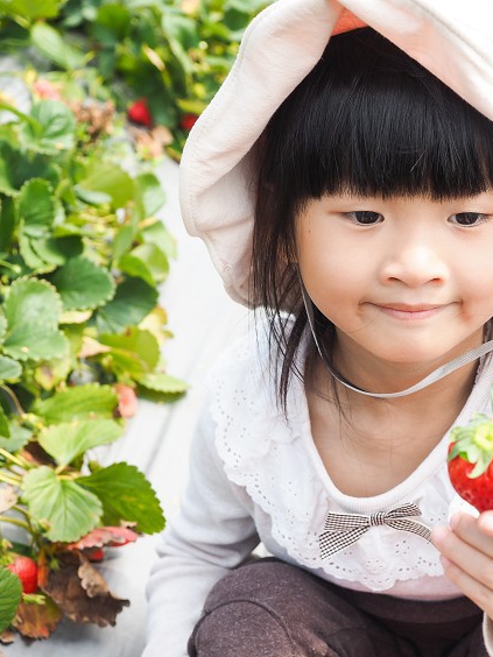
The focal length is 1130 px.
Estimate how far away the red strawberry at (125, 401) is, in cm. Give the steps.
Edge pixels: (123, 383), (127, 419)
Actual size ≈ 6.2 cm
Size in pixels = √((127 − 123)² + (419 − 383)²) = 36 px
Depth = focal length × actual size ÷ size in pixels = 1130 × 6.2 ÷ 36 = 194.6 cm
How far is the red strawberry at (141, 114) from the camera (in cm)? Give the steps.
Edge pixels: (141, 98), (141, 126)
Actual size ≈ 6.7 cm
Size in pixels = 126 − 98 = 28 px
Depth = focal length × actual size ÷ size in pixels = 1130 × 6.7 ÷ 28 = 270.4 cm
